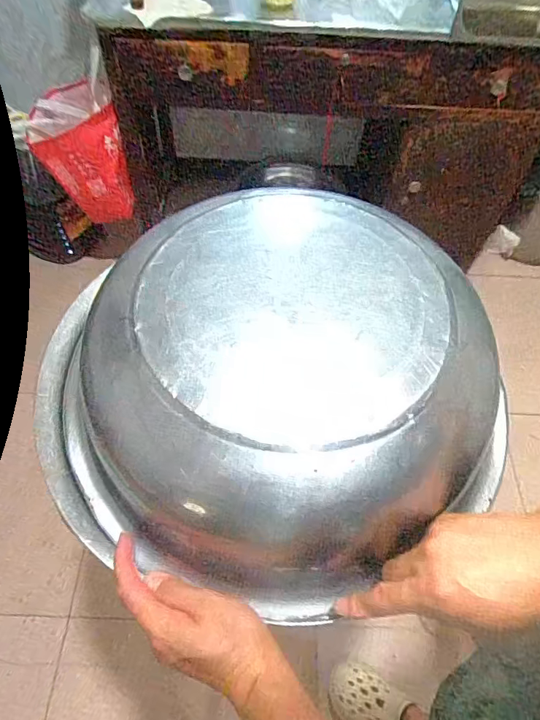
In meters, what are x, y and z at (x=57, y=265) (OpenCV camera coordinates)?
(-0.815, -0.362, 1.748)

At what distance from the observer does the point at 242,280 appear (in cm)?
38.9

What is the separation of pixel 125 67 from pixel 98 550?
1.273 metres

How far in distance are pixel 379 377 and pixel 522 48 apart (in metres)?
1.193

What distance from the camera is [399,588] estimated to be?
31.5 centimetres

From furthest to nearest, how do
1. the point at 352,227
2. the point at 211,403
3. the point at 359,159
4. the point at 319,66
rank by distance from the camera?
the point at 359,159, the point at 319,66, the point at 352,227, the point at 211,403

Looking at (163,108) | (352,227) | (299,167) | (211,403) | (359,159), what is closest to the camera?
(211,403)

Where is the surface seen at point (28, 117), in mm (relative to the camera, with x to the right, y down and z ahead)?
(-679, -679, 1281)

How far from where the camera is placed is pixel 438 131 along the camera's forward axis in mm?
1350

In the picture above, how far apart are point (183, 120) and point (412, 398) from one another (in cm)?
136.4

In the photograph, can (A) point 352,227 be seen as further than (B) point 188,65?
No

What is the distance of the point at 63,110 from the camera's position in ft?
4.519

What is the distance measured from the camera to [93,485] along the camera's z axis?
0.416m

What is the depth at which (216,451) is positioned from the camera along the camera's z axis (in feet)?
1.047

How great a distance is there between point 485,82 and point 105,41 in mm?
978

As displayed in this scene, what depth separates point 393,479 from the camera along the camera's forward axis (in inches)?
12.66

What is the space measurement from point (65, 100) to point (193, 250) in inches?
51.34

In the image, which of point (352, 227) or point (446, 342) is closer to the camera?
point (446, 342)

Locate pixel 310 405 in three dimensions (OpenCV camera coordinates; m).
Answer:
(0.030, 0.033, 0.334)

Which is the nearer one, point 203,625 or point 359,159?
point 203,625

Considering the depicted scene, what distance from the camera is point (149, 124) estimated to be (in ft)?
4.697

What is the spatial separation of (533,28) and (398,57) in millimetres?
306

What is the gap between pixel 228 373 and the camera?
34.7 cm
